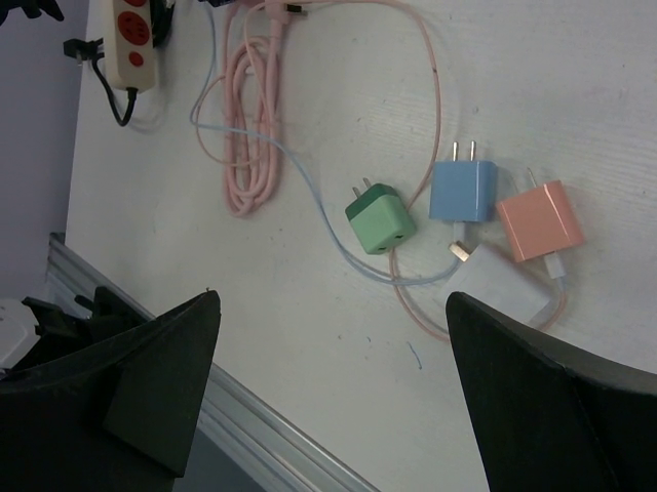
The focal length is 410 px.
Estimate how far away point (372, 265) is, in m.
0.353
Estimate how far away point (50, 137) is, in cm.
66.4
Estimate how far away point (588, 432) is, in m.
0.068
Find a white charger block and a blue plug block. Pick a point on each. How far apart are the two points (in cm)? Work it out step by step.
White charger block: pixel (487, 276), depth: about 26.7 cm
Blue plug block: pixel (464, 187), depth: about 27.4 cm
Gap across the image: about 6.2 cm
Depth gap = 27.4 - 26.7 = 0.7 cm
Total distance = sqrt(gap across the image^2 + depth gap^2) = sqrt(6.2^2 + 0.7^2) = 6.2 cm
